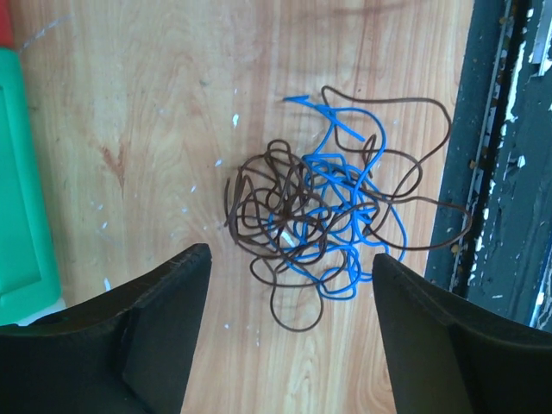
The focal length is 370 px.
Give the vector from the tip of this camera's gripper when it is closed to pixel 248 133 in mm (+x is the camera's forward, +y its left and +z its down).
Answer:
(67, 21, -62)

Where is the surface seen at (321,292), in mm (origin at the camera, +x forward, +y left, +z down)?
(252, -31, 58)

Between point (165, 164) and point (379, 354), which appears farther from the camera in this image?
point (379, 354)

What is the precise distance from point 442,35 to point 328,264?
0.516 feet

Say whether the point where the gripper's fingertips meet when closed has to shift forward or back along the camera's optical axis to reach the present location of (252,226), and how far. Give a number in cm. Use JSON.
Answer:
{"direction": "forward", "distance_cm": 7.9}

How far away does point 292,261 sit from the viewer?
229mm

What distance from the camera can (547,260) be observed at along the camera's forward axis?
10.79 inches

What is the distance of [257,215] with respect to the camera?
0.227 metres

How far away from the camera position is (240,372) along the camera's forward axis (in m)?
0.261

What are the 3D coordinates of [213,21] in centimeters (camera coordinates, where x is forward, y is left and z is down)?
(19.7, 3.3, -9.7)

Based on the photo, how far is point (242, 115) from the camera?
21.3 cm

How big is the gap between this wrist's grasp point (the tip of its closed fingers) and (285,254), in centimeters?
7.7

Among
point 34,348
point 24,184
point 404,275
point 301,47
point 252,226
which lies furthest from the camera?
point 252,226

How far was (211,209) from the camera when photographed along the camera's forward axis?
0.225 metres

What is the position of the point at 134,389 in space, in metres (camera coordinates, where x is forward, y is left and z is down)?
(0.082, 0.031, 0.040)

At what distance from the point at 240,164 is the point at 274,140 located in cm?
2.5

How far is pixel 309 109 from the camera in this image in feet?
0.713

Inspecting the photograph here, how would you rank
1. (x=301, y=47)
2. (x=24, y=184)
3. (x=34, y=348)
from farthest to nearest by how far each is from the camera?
(x=301, y=47) → (x=24, y=184) → (x=34, y=348)

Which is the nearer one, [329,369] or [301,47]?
[301,47]

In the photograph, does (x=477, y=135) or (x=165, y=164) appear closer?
(x=165, y=164)

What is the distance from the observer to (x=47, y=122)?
198 millimetres

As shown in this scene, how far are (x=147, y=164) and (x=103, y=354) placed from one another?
0.518ft

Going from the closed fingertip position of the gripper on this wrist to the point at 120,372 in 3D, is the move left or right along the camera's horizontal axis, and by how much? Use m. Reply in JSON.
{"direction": "left", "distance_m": 0.037}

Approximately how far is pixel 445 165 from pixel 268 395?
0.690 ft

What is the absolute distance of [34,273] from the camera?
7.20 inches

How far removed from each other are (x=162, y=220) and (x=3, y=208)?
0.251 feet

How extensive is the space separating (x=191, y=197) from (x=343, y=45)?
4.89 inches
